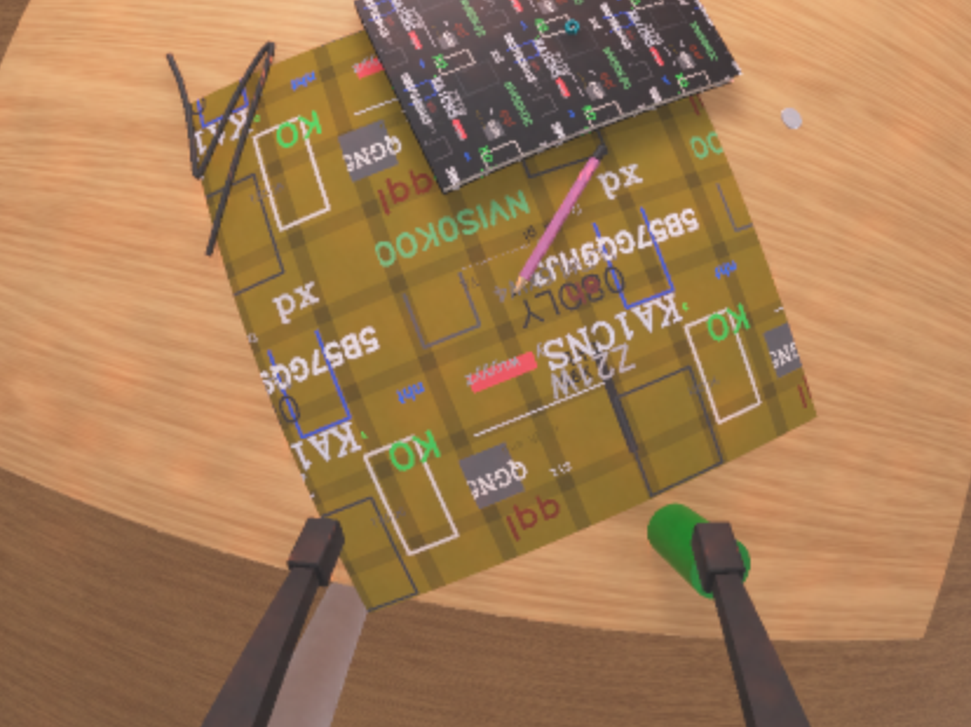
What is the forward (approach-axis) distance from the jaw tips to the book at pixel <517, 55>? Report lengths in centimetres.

33.4

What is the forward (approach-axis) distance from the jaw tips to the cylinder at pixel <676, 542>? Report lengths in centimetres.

17.1

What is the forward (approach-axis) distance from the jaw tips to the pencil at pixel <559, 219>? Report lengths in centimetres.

29.6

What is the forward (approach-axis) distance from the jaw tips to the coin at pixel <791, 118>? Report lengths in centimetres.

37.2

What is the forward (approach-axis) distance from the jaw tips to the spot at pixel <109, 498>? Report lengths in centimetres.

16.8

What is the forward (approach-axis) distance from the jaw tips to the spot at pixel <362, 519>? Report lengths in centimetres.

19.5

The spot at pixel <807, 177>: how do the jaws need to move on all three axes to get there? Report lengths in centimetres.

21.5 right, 3.8 up and 35.4 forward

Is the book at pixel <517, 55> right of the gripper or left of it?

left

